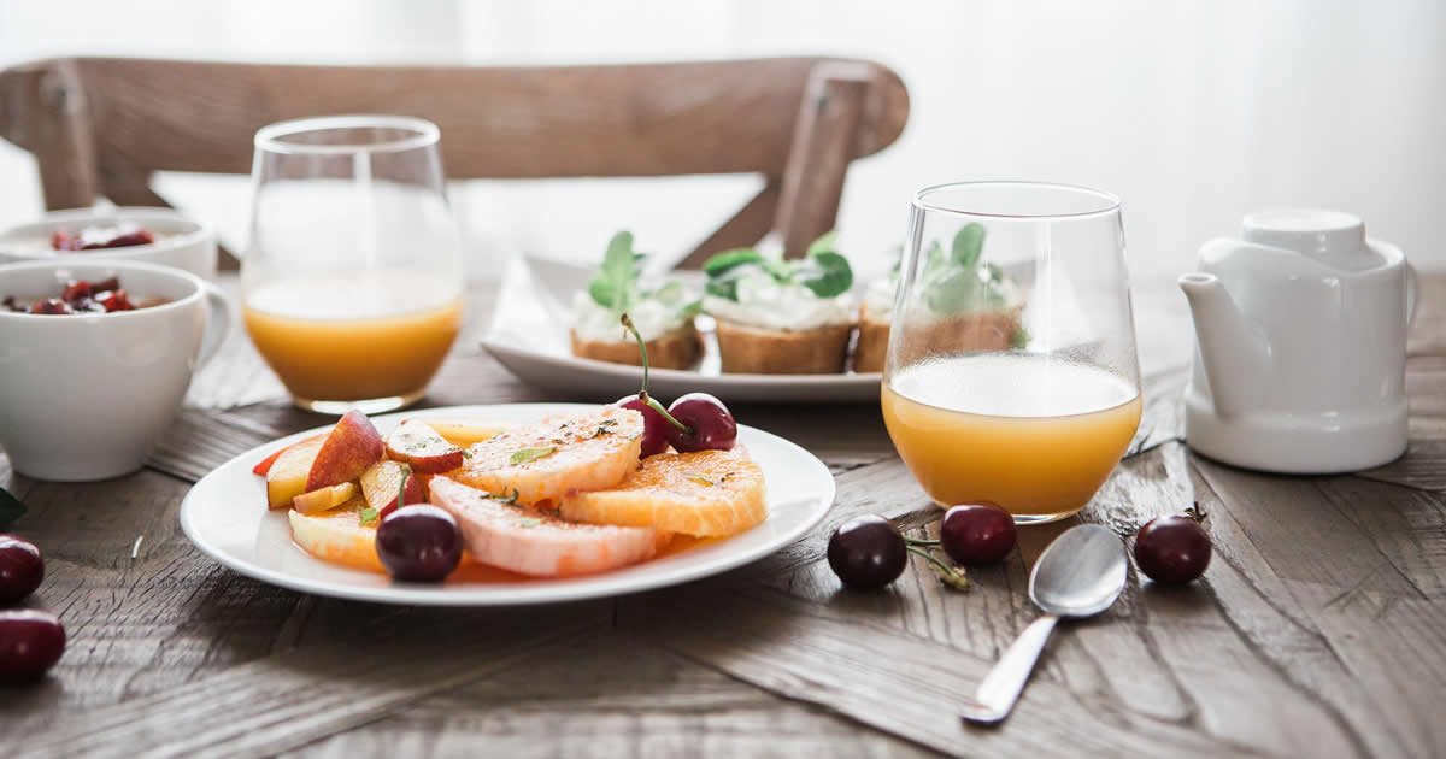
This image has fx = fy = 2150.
> More than 5.7 centimetres wide: is that true of the white ceramic teapot located at (x=1299, y=346)? Yes or no?
yes
> What's your best estimate of how long the orange slice located at (x=680, y=496) is? Roughly is fine. Don't use digits.
seven centimetres
> Need to know how long the white round plate located at (x=284, y=565) is before moving on. Roughly is fine. Don't use digits.
twenty-one centimetres
> Does the stemless wine glass located at (x=1012, y=347) measure less than 4 centimetres from side to side? Yes or no?
no
